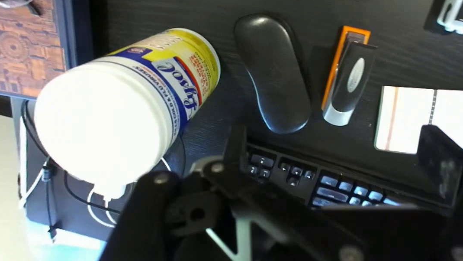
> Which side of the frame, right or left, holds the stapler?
right
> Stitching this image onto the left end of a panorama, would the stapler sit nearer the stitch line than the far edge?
yes
